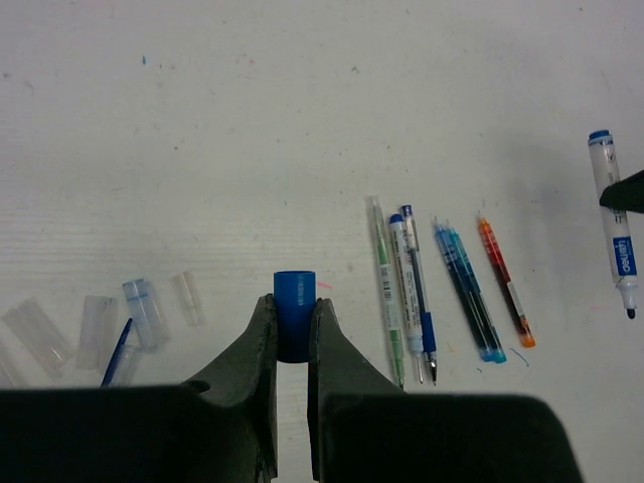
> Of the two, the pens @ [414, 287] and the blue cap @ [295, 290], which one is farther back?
The pens is deeper.
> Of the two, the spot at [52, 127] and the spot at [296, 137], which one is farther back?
The spot at [296, 137] is deeper.
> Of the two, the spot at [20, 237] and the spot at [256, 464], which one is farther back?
The spot at [20, 237] is deeper.
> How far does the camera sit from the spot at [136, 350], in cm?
Around 22.9 cm.
